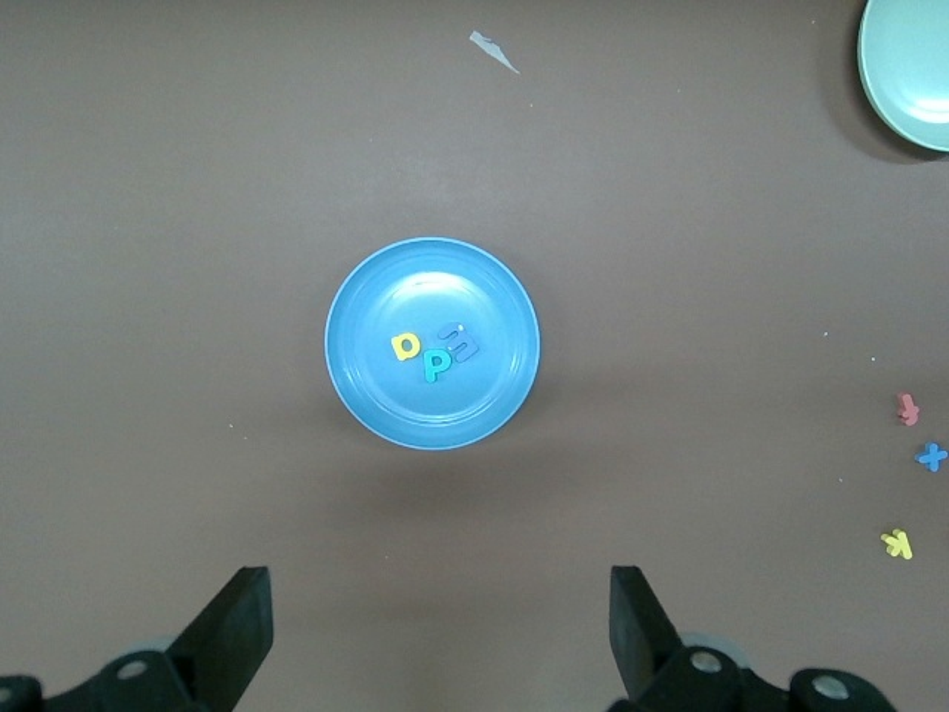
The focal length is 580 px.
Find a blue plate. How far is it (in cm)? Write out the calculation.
Position in the image: (432, 282)
Opposite edges: (325, 344), (540, 344)
Apparent size = 540 - 325 = 215 px
Physical size ≈ 19.9 cm
Depth = focal length · physical size / apparent size = 580 · 19.9 / 215 = 53.7 cm
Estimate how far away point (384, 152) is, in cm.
52.9
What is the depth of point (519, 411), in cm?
56.9
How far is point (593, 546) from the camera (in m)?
0.59
